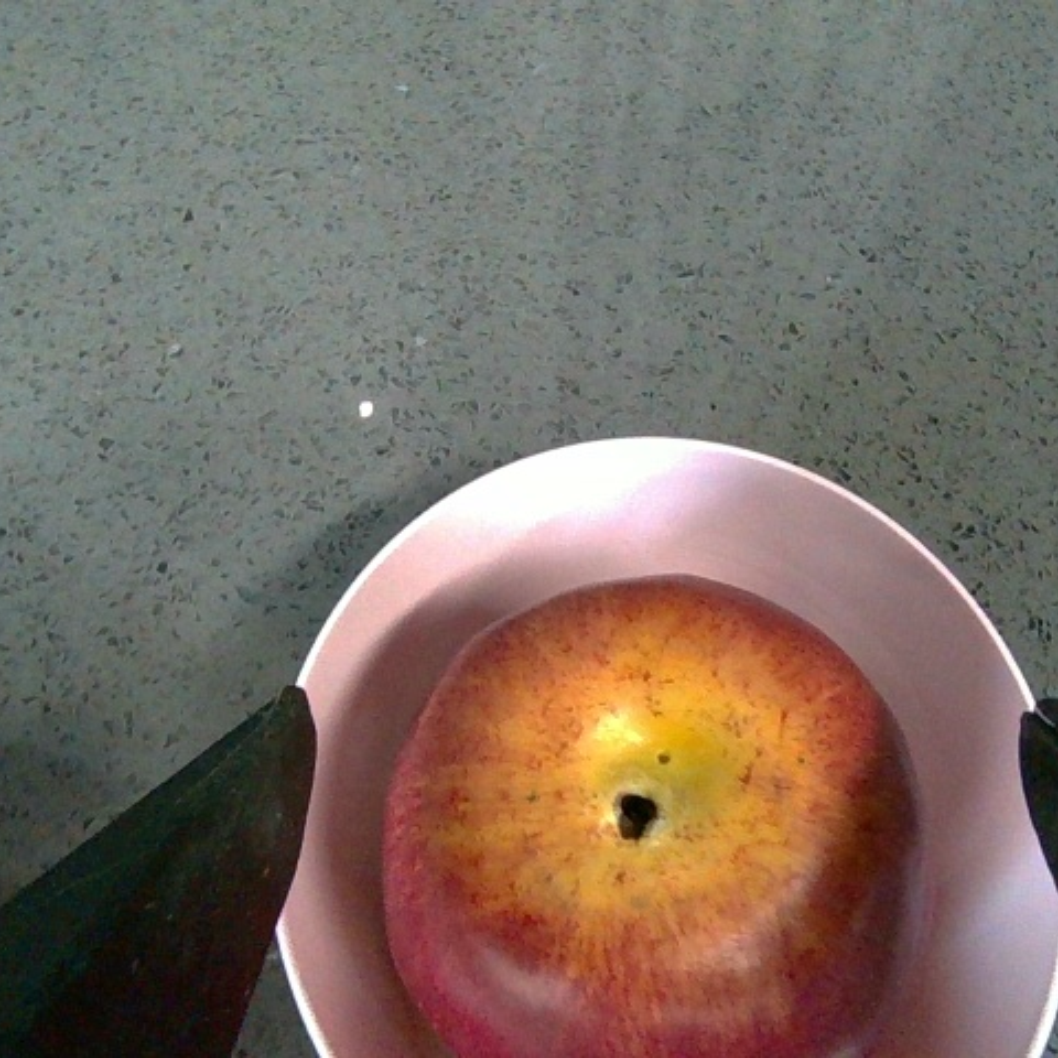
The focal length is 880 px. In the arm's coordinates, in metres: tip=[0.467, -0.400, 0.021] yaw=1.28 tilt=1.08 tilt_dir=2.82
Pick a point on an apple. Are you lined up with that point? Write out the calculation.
Apple: at (651, 814)
Where the gripper would land if lowered vertically: (651, 735)
Error right in the picture ≈ 0.000 m
Error up in the picture ≈ -0.008 m
Picture right, in the arm's axes = (cos(yaw), sin(yaw)) = (cos(1.28), sin(1.28)) = (0.287, 0.958)
Picture up, in the arm's axes = (-sin(yaw), cos(yaw)) = (-0.958, 0.287)
Move = error right · picture right + error up · picture up = 0.000 · (0.287, 0.958) + (-0.008) · (-0.958, 0.287) = (0.008, -0.002) m
Target = tip + move = (0.467, -0.400) + (0.008, -0.002) = (0.475, -0.402) m
Length of the move = √(0.008² + (-0.002)²) = 0.008 m
Lined up (within 0.02 m)? 0.008 < 0.02, so yes
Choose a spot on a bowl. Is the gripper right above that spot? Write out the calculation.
Bowl: at (591, 512)
Where the gripper would land if lowered vertically: (651, 735)
Error right in the picture ≈ -0.003 m
Error up in the picture ≈ 0.053 m
Picture right, in the arm's axes = (cos(yaw), sin(yaw)) = (cos(1.28), sin(1.28)) = (0.287, 0.958)
Picture up, in the arm's axes = (-sin(yaw), cos(yaw)) = (-0.958, 0.287)
Move = error right · picture right + error up · picture up = -0.003 · (0.287, 0.958) + 0.053 · (-0.958, 0.287) = (-0.052, 0.012) m
Target = tip + move = (0.467, -0.400) + (-0.052, 0.012) = (0.415, -0.388) m
Length of the move = √((-0.052)² + 0.012²) = 0.053 m
Lined up (within 0.02 m)? 0.053 ≥ 0.02, so no
